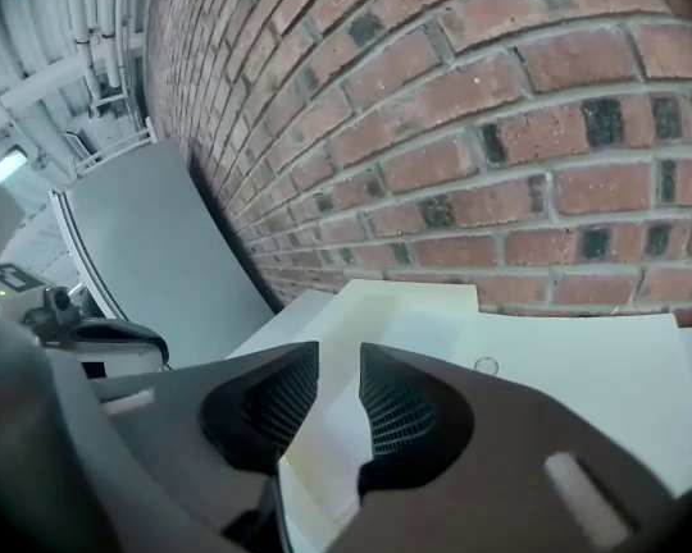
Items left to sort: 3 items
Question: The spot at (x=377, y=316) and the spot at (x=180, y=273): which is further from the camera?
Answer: the spot at (x=180, y=273)

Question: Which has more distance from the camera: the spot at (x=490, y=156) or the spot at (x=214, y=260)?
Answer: the spot at (x=214, y=260)

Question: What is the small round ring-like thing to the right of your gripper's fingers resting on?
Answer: A pale, flat surface

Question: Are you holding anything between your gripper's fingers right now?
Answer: No, the fingers are apart with nothing held between them.

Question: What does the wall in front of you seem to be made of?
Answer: It seems to be made of reddish bricks with grey mortar.

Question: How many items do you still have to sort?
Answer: 3 items

